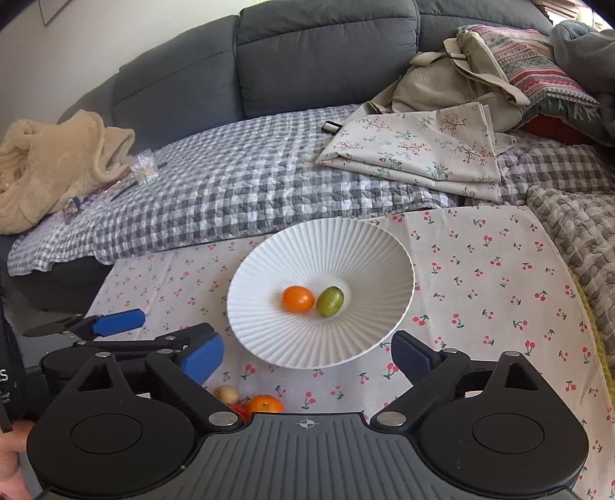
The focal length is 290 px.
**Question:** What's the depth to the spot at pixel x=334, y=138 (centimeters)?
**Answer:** 49.9cm

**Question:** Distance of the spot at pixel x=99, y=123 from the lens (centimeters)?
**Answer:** 82.5cm

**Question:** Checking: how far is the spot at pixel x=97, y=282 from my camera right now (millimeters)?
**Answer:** 621mm

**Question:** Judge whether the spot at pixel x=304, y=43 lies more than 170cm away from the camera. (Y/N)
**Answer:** N

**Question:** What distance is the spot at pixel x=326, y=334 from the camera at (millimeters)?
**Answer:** 301mm

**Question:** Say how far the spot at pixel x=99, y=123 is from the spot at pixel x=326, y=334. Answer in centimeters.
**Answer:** 120.5cm

